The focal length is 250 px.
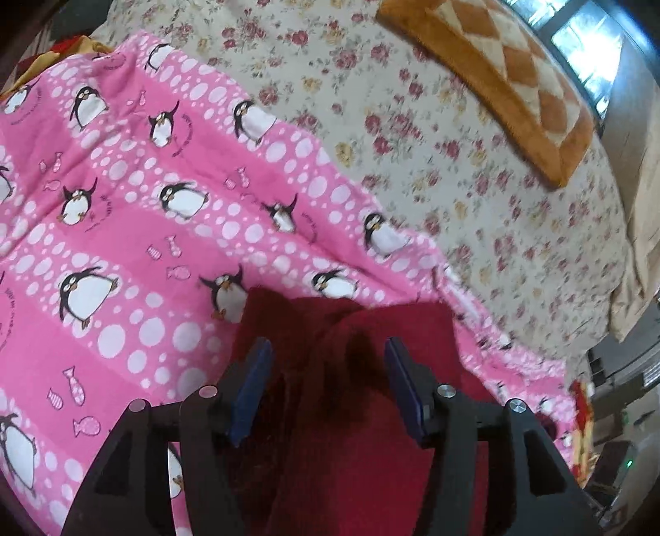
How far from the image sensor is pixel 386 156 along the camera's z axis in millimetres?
274

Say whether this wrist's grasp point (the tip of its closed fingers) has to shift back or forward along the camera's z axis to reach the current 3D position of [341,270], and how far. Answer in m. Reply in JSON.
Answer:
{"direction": "forward", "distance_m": 0.150}

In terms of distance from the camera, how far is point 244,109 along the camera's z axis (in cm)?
21.7

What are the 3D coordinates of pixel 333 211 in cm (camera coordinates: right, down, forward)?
(0.4, -6.9, 26.2)

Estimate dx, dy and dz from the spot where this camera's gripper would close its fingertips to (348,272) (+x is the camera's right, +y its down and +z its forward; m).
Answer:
(0.020, -0.039, 0.153)

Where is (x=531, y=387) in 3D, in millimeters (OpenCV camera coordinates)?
(436, 242, 382)

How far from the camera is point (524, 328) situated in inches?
14.77

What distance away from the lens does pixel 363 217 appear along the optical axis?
0.260 metres

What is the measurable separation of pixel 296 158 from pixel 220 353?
19.9 centimetres

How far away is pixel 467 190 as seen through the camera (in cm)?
30.4

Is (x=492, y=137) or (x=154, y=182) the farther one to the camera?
(x=492, y=137)

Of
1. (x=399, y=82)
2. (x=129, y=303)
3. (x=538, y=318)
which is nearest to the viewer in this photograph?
(x=129, y=303)

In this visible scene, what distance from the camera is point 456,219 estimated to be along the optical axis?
0.307 metres

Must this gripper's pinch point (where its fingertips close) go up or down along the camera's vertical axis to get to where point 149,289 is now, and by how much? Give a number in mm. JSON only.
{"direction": "up", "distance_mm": 25}

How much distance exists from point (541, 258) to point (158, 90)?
2.198ft

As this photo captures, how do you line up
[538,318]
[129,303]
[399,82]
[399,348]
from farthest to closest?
[538,318], [399,82], [129,303], [399,348]

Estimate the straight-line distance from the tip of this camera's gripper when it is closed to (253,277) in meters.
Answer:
0.118

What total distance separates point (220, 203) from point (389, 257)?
195mm

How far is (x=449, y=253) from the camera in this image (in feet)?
1.015

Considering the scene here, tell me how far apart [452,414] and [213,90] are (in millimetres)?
337

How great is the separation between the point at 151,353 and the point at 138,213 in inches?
5.44

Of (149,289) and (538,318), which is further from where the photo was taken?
(538,318)

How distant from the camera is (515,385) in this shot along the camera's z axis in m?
0.377

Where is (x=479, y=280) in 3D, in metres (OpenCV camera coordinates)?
(0.220, 0.006, 0.327)

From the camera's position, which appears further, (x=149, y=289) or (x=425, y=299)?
(x=425, y=299)

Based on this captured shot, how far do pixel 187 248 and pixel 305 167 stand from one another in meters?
0.142

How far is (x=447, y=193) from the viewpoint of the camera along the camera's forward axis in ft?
0.979
